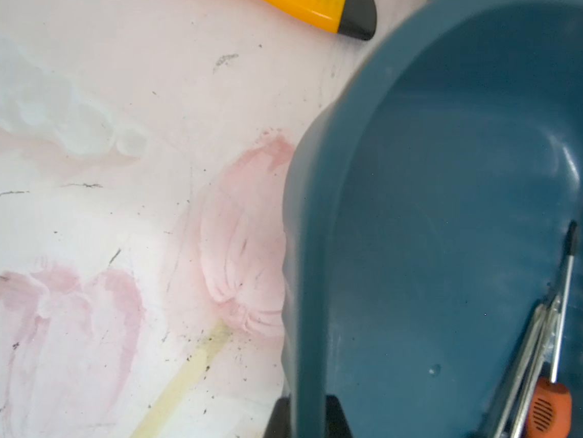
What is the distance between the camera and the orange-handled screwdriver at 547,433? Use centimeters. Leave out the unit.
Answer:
16.3
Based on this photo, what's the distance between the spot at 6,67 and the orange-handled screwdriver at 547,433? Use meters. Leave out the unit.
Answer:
0.337
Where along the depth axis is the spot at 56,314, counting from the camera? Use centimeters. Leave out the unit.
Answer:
18.8
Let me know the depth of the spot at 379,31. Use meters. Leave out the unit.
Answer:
0.205
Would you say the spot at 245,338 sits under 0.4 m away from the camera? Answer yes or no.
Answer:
Yes
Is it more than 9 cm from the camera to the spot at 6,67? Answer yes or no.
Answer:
Yes
